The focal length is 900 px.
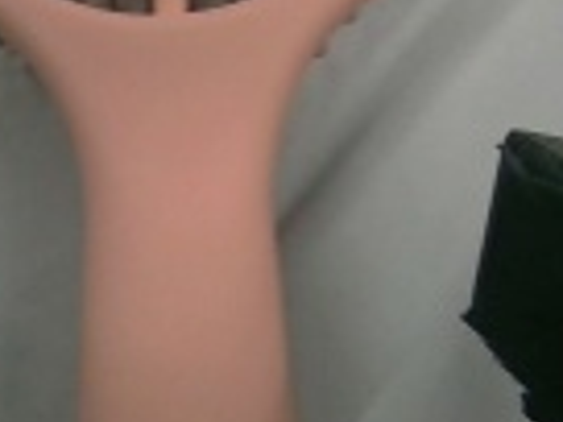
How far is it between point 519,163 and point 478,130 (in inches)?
1.27

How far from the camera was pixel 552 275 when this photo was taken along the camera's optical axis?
0.095 meters

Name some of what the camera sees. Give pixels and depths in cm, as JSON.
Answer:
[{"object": "handle", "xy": [184, 345], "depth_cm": 8.2}]

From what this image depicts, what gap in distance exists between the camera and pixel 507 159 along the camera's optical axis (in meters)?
0.100

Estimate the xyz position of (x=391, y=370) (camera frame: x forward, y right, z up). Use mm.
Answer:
(124, 14, -21)

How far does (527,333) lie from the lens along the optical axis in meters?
0.099

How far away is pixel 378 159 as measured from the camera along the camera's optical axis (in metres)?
0.127

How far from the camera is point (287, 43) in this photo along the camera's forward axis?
0.090 m

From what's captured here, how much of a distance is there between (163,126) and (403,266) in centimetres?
5.1

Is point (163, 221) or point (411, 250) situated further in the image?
point (411, 250)

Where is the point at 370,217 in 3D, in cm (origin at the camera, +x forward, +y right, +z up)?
(12.6, 1.1, -0.1)

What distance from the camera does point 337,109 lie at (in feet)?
0.415

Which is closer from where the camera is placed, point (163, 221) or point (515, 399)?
point (163, 221)

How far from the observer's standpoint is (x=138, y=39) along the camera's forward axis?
8.7cm

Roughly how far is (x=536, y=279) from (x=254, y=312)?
1.19 inches

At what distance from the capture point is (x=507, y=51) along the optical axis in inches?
5.21
